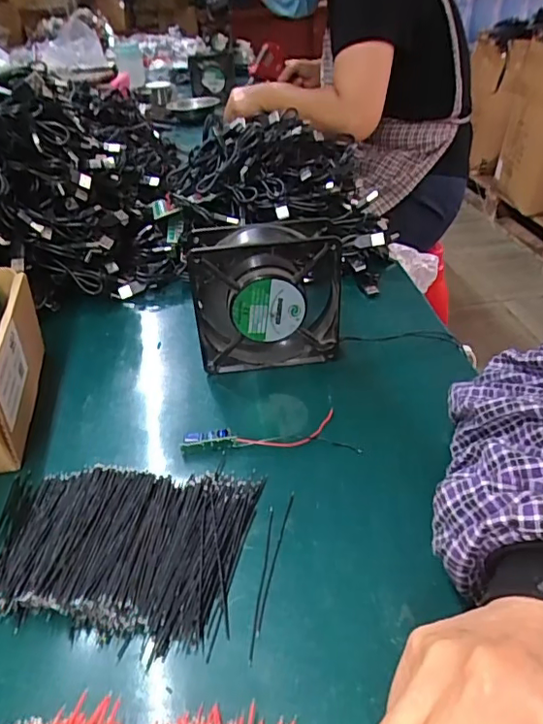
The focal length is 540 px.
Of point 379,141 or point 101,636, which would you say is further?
point 379,141

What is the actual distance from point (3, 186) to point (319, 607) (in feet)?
1.385

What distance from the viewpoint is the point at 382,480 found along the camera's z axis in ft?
1.243

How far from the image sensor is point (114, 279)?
0.573 meters

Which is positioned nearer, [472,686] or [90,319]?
[472,686]

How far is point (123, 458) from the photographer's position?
1.341 ft

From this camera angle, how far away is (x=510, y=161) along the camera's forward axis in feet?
6.713

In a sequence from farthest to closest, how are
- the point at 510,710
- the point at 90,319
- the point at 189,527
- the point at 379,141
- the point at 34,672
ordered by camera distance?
the point at 379,141 → the point at 90,319 → the point at 189,527 → the point at 34,672 → the point at 510,710

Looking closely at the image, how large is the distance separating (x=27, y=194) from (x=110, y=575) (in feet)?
1.267

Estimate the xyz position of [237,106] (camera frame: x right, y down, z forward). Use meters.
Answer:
(-0.069, -0.515, 1.093)

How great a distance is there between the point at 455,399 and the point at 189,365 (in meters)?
0.232

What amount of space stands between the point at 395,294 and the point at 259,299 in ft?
0.644

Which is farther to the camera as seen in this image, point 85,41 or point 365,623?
point 85,41

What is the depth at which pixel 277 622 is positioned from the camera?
0.301 m

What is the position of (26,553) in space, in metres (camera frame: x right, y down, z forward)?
(-0.150, 0.117, 0.332)

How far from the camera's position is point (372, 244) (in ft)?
1.871

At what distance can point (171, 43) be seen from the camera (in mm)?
1990

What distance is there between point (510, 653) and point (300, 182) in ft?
1.668

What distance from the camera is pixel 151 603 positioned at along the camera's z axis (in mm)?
304

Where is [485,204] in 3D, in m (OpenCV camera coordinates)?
(0.906, -0.667, 2.298)

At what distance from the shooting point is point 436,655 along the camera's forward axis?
0.697 ft

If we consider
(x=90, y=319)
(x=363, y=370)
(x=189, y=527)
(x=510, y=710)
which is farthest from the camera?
(x=90, y=319)

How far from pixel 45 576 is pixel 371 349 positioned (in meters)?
0.308
